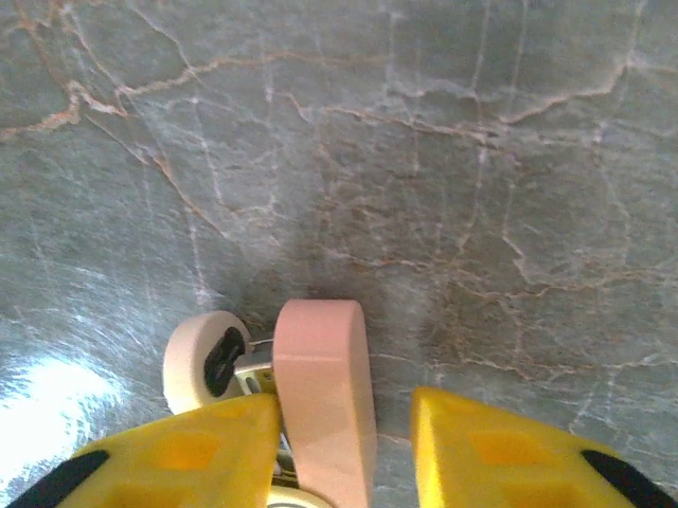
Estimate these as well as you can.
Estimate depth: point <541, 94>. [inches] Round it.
Approximately 3 inches

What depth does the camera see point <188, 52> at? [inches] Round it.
Approximately 3 inches

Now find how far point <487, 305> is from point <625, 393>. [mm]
Approximately 37 millimeters

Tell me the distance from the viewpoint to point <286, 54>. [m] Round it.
Approximately 0.08 meters

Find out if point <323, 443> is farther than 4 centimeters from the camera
Yep

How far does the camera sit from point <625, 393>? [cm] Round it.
Approximately 9 centimeters

